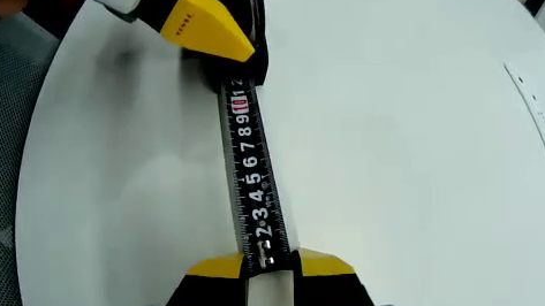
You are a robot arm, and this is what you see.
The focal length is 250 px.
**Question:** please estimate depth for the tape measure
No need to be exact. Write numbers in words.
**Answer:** Twelve centimetres.

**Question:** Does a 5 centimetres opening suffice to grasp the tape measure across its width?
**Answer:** Yes.

